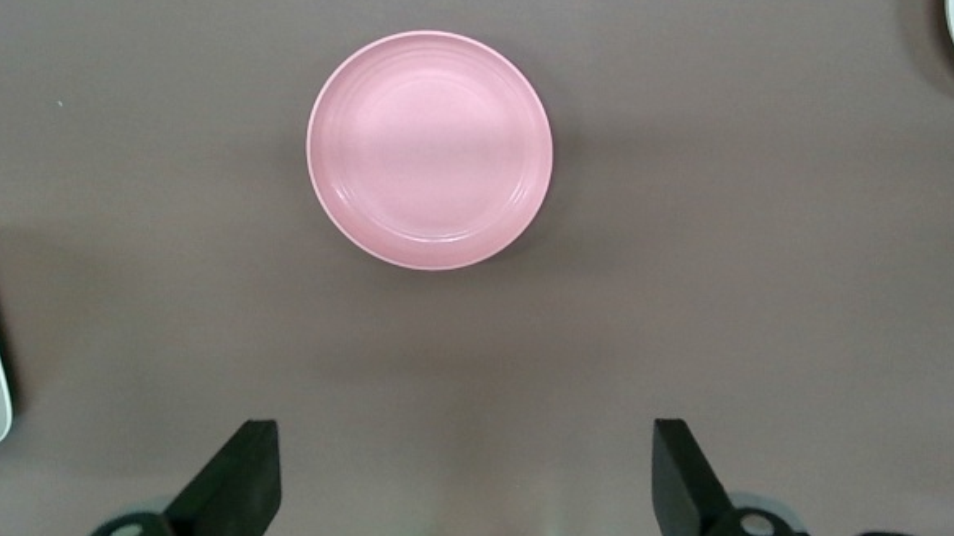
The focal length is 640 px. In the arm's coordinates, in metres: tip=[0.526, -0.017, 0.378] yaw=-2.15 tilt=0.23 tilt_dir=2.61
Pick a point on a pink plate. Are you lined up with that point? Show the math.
Pink plate: pixel (428, 129)
Spot straight below the gripper: (489, 123)
Gap right in the picture ≈ -0.051 m
Gap up in the picture ≈ -0.005 m
Picture right, in the arm's axes = (cos(yaw), sin(yaw)) = (cos(-2.15), sin(-2.15)) = (-0.547, -0.837)
Picture up, in the arm's axes = (-sin(yaw), cos(yaw)) = (0.837, -0.547)
Move = gap right * picture right + gap up * picture up = -0.051 * (-0.547, -0.837) + (-0.005) * (0.837, -0.547) = (0.024, 0.045) m
Goal = tip + move = (0.526, -0.017) + (0.024, 0.045) = (0.550, 0.028) m
Length of the move = sqrt(0.024^2 + 0.045^2) = 0.051 m
Lined up (within 0.02 m)? 0.051 >= 0.02, so no
